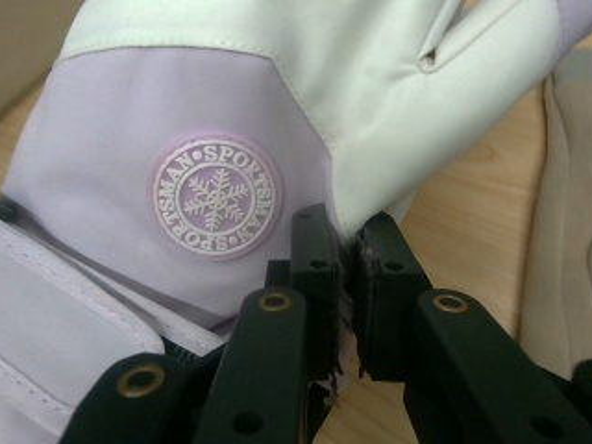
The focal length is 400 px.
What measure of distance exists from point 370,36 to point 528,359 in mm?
73

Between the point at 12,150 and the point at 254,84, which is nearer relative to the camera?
the point at 254,84

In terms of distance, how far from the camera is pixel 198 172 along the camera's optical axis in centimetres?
8.9

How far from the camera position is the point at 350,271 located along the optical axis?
97 mm

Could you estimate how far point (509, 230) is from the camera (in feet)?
0.575

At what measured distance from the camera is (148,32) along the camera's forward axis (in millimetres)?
87

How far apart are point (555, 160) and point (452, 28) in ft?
0.424

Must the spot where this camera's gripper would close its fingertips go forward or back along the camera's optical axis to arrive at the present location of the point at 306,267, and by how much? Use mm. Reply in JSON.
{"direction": "back", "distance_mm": 34}

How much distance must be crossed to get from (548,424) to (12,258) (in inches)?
3.80

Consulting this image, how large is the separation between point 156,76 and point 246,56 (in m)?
0.020

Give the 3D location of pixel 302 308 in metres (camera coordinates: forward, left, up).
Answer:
(0.071, -0.001, -0.015)

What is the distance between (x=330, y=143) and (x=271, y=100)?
17 mm

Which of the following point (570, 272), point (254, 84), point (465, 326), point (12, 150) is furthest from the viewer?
point (12, 150)

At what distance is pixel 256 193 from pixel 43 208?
1.90 inches

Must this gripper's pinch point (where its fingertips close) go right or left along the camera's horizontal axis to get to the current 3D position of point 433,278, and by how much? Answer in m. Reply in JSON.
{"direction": "right", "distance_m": 0.049}

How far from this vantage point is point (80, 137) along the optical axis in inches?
3.51

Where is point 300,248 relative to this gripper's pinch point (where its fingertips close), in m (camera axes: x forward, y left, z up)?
(-0.028, 0.009, 0.001)

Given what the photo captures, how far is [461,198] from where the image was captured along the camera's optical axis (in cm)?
18.5

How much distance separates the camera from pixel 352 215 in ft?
0.320

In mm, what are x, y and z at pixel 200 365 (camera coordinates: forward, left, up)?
(65, 15, -23)

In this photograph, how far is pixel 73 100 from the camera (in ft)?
0.293

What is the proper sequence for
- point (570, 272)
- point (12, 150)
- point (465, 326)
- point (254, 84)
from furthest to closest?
point (12, 150) > point (570, 272) > point (254, 84) > point (465, 326)

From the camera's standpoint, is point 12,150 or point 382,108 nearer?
point 382,108

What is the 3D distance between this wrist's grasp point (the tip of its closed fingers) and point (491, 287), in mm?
90

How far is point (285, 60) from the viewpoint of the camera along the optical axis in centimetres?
8.8

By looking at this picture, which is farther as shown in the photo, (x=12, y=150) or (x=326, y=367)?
(x=12, y=150)

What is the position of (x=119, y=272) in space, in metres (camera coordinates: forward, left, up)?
(0.092, 0.040, -0.012)
